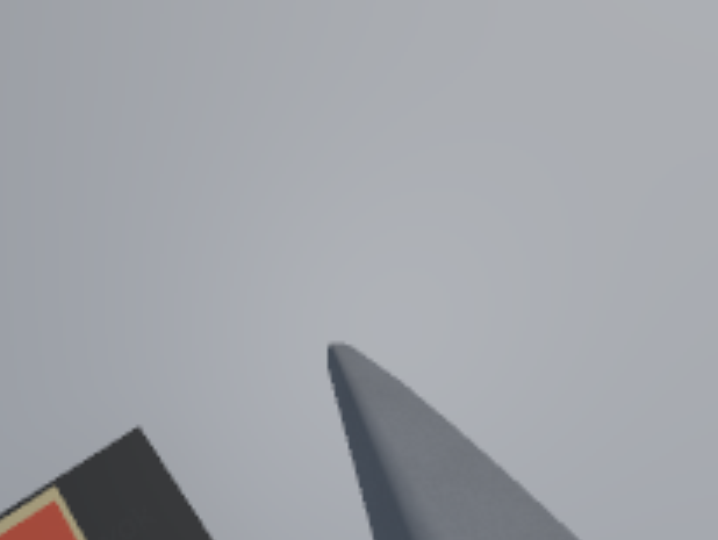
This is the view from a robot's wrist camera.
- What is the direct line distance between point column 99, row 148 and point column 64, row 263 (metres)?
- 0.075 metres
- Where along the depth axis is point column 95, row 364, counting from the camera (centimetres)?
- 34.7 centimetres
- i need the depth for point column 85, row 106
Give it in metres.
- 0.422 metres
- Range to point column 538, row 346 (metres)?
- 0.394 metres
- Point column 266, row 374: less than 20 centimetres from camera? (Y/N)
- N
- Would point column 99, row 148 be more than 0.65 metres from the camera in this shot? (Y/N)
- N
